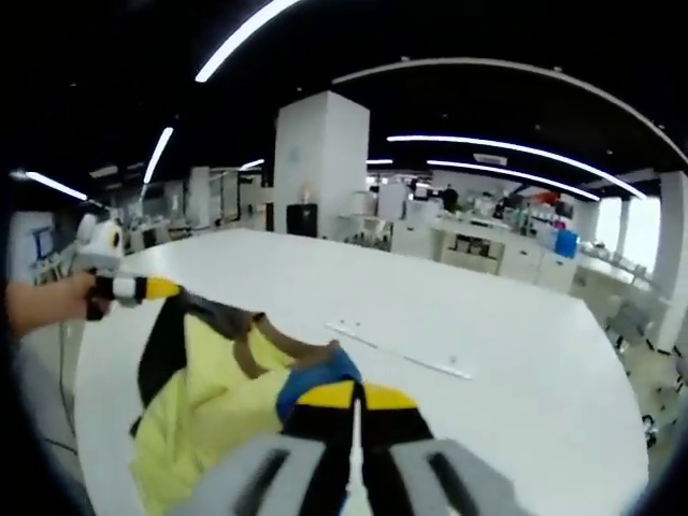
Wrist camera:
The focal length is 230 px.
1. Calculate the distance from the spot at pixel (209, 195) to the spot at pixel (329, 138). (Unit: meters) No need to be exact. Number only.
4.3
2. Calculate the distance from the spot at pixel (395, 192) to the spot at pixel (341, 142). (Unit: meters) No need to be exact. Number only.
1.2
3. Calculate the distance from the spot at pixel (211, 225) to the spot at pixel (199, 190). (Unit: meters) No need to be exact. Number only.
1.0
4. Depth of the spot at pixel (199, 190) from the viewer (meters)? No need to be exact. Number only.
4.6
